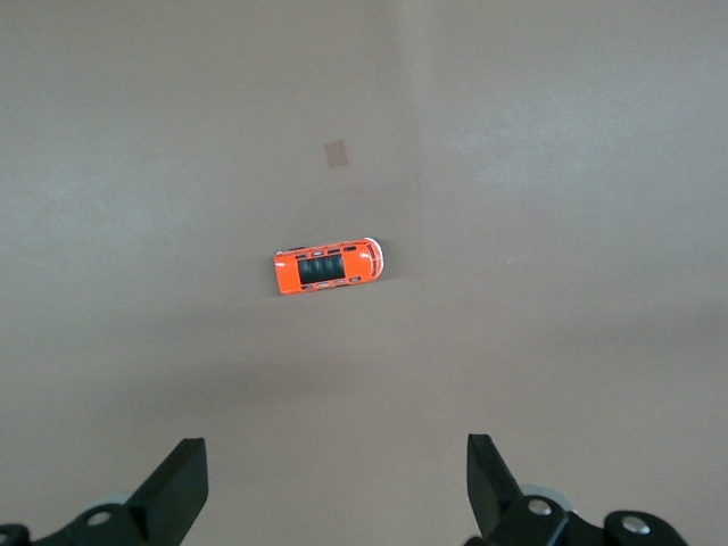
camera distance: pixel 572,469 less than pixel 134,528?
No.
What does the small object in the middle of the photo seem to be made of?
Painted metal or plastic
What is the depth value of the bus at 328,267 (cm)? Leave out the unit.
48.9
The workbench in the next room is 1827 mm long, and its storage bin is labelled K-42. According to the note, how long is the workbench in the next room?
1827 mm
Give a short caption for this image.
Orange toy van below a gripper
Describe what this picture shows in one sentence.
A small orange toy van with a dark roof panel sits on a plain grey surface, with two black gripper fingers at the bottom edge.
